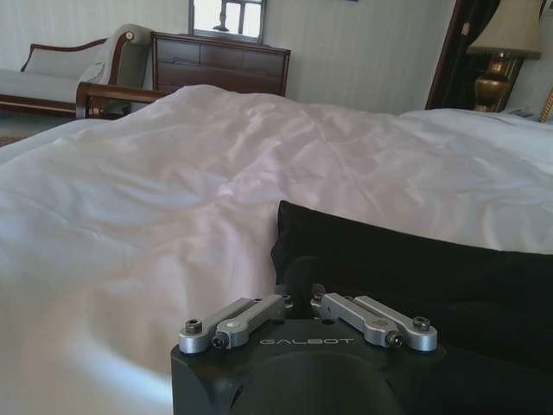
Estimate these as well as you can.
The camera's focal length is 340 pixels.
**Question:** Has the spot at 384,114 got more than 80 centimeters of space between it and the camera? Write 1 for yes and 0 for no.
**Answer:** 1

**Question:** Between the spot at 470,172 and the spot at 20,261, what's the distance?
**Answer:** approximately 78.0 centimeters

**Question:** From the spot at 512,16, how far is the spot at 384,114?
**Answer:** approximately 132.4 centimeters

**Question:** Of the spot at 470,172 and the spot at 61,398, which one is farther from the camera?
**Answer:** the spot at 470,172

